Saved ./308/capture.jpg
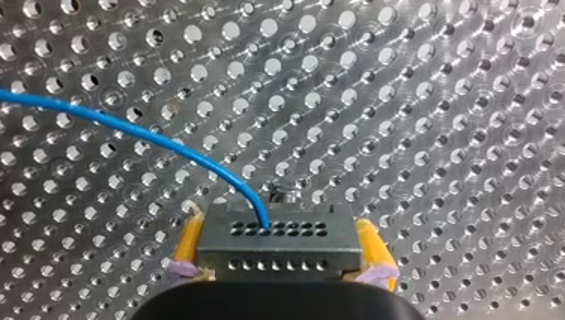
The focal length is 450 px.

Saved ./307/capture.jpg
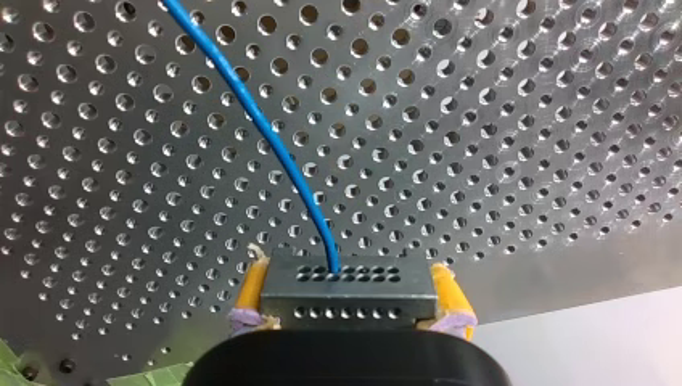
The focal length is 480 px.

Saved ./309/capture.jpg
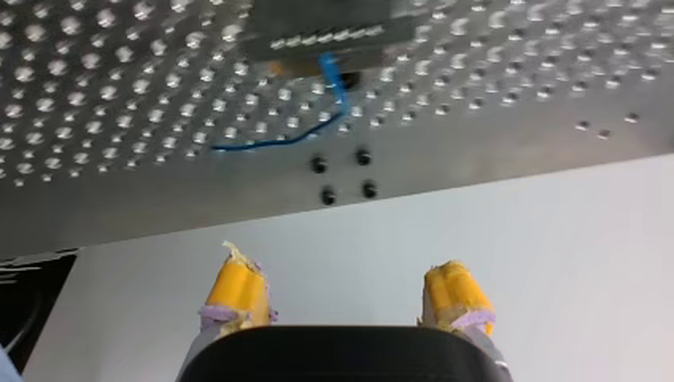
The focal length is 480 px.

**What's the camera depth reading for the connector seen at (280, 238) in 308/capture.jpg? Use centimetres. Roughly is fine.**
13 centimetres

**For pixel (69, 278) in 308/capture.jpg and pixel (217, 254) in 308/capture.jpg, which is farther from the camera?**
pixel (69, 278) in 308/capture.jpg

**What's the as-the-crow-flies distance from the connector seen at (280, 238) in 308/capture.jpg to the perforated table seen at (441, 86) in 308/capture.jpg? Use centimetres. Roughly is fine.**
16 centimetres

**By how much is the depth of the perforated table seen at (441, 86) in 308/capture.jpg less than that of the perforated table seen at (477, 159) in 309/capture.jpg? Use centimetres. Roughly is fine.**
7 centimetres

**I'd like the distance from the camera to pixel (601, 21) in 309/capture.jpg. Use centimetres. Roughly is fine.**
26 centimetres

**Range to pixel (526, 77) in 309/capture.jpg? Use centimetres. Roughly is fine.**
28 centimetres

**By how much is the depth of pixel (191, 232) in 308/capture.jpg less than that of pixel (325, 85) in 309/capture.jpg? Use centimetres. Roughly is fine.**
15 centimetres

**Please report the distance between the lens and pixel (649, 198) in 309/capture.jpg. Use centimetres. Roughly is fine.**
80 centimetres

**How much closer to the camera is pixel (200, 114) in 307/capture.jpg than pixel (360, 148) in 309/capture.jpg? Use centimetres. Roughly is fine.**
6 centimetres

